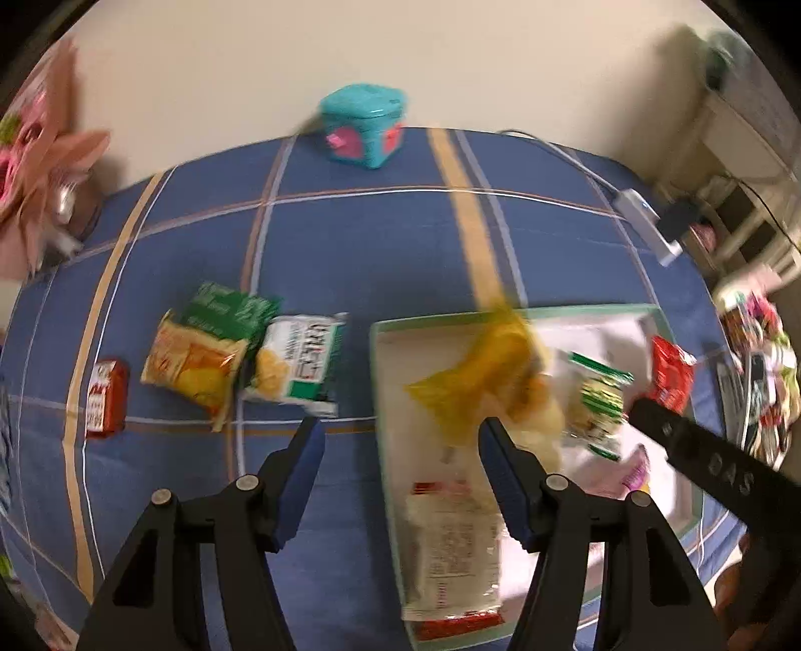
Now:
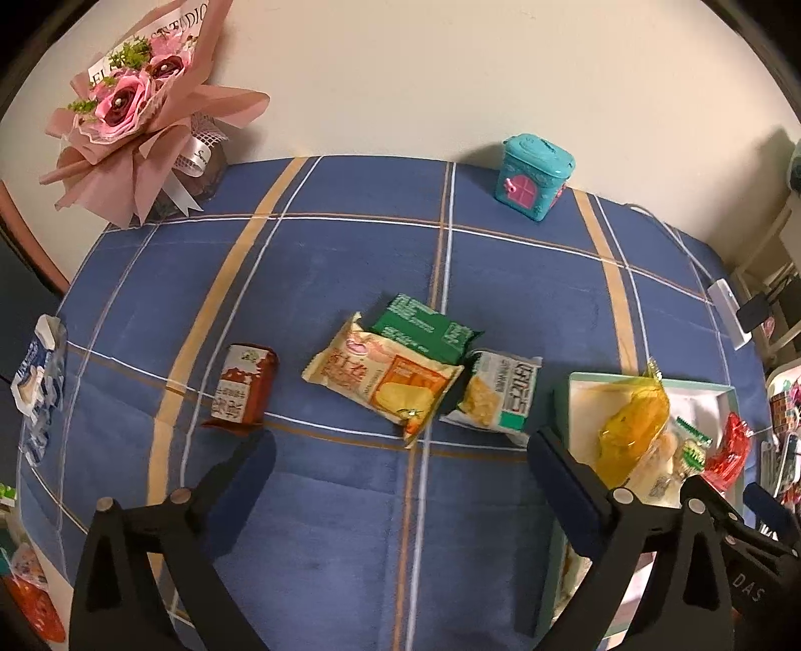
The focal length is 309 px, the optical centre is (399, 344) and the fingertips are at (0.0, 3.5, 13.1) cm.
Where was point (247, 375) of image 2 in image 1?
[103, 387]
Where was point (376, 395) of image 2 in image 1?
[178, 384]
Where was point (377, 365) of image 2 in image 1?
[177, 356]
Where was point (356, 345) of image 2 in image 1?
[162, 341]
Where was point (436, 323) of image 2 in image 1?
[232, 302]
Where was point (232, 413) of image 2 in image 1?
[96, 424]
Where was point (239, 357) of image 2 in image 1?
[98, 373]
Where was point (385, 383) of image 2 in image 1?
[183, 371]
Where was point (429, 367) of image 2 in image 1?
[215, 348]
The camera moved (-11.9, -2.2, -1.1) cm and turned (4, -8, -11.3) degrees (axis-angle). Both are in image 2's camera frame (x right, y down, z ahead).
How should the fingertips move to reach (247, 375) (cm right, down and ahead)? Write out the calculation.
Same point in image 1: (103, 387)
Lens distortion: too large to triangulate
Estimated depth: about 21.6 cm
Right of the camera: about -11.7 cm
Down from the camera: about 2.4 cm
From the fingertips = (right, down, depth) - fingertips = (-11.7, 2.4, 21.6) - (0.0, 3.5, 13.1) = (-11.7, -1.1, 8.5) cm
Between the fingers? no
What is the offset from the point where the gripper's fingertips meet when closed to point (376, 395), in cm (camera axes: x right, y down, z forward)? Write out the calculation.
Same point in image 1: (178, 384)
Lens distortion: too large to triangulate
Estimated depth: about 20.7 cm
Right of the camera = (x - centre x) * depth / focal length = (376 - 399) * 20.7 / 309 = -1.5 cm
Down from the camera = (y - centre y) * depth / focal length = (395 - 344) * 20.7 / 309 = 3.4 cm
From the fingertips = (right, down, depth) - fingertips = (-1.5, 3.4, 20.7) - (0.0, 3.5, 13.1) = (-1.5, -0.1, 7.6) cm
Between the fingers? no
